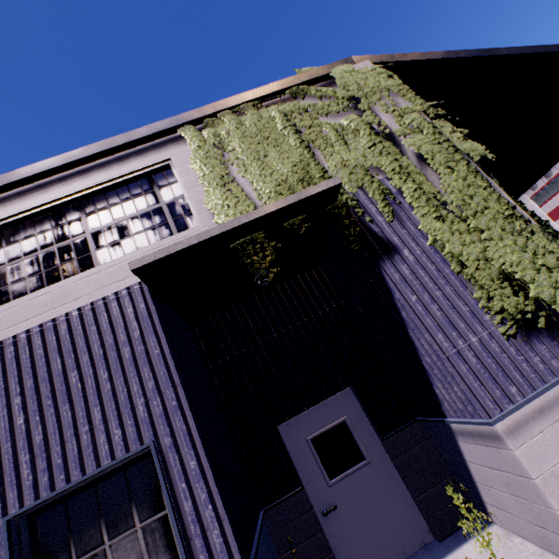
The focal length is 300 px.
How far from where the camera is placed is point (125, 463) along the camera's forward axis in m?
3.35

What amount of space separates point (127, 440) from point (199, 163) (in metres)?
4.01

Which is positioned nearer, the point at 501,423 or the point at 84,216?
the point at 501,423

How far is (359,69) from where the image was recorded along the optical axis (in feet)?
18.2

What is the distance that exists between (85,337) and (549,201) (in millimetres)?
57122

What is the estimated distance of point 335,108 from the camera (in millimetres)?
5391

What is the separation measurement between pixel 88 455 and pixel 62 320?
1703 mm

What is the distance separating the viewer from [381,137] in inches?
198

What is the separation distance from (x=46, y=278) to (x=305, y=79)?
218 inches

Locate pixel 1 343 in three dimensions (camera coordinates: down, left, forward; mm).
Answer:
(816, 3540, 3769)

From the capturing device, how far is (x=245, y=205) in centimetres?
443

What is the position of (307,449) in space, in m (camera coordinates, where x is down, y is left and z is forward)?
(2.93, -0.48, 5.15)

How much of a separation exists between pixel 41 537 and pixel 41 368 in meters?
1.75

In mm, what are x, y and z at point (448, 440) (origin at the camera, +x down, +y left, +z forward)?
(2405, -2533, 4492)

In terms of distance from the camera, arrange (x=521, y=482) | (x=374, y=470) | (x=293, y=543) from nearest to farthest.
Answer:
(x=521, y=482)
(x=293, y=543)
(x=374, y=470)

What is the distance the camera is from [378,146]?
4.89m

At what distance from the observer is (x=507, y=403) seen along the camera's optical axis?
3430 millimetres

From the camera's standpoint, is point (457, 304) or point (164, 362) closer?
point (164, 362)

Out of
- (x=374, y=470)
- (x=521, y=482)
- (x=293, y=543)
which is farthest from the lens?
(x=374, y=470)

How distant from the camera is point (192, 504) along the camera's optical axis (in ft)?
10.1

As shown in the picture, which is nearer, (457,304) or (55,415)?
(55,415)

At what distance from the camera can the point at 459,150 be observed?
4.66 m

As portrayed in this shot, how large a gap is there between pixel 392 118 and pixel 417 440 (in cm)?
547
